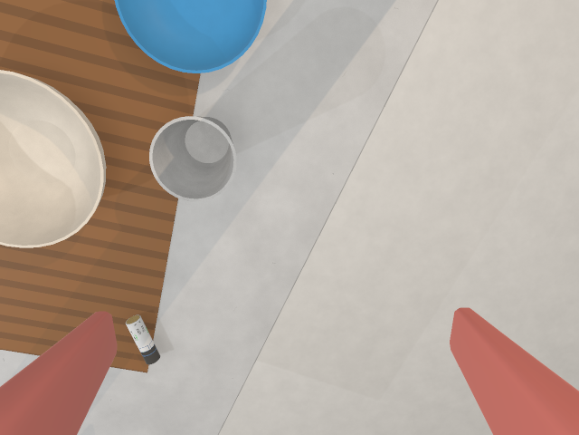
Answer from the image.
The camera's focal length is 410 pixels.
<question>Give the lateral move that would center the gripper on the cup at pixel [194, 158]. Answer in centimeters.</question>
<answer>That's 10.8 cm to the left.</answer>
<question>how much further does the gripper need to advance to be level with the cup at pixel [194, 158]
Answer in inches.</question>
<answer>Around 15.7 in forward.</answer>
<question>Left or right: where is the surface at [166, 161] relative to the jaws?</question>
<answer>Left!</answer>
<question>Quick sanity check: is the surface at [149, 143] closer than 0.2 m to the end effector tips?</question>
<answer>nope</answer>
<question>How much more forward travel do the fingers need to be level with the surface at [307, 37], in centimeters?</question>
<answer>Close to 41.2 cm.</answer>
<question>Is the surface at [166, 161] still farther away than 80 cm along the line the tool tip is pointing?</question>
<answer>nope</answer>
